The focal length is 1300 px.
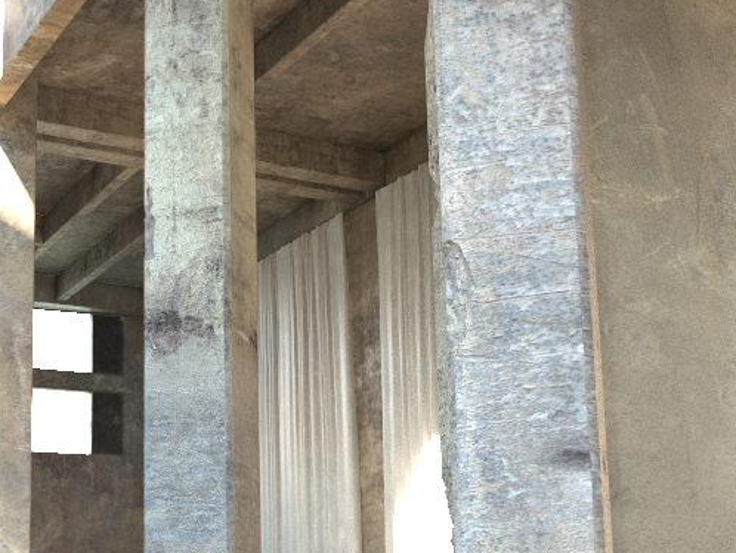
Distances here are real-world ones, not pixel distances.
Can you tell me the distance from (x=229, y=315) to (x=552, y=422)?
1.92 m

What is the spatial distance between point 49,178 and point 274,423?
580cm

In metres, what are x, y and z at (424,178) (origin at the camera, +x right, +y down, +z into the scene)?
(0.87, -1.48, 20.15)

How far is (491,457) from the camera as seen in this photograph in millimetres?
2842

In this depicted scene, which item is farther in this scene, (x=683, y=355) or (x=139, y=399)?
(x=139, y=399)

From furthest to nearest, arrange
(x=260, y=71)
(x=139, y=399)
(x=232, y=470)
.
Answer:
(x=139, y=399) > (x=260, y=71) > (x=232, y=470)

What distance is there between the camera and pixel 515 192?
2.99 metres

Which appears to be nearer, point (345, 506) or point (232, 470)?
point (232, 470)

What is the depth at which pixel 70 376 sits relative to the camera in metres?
27.7

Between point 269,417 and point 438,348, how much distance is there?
19689 mm

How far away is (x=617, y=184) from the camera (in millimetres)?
4113

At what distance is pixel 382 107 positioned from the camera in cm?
1987

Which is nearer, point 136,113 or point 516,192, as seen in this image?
point 516,192

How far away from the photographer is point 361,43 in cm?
1784

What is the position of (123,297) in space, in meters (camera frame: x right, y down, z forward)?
(-5.36, 0.48, 28.51)

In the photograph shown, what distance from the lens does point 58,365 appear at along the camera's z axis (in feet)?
179

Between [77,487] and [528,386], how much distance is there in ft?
83.7

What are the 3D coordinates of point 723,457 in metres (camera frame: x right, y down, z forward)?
(1.12, 0.57, 4.06)

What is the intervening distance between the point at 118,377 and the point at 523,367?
85.9 ft

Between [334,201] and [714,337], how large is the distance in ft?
59.6

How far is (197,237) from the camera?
4.61 m

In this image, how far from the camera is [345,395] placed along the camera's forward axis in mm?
21453

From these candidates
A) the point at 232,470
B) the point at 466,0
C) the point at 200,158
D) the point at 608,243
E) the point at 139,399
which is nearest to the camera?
the point at 466,0
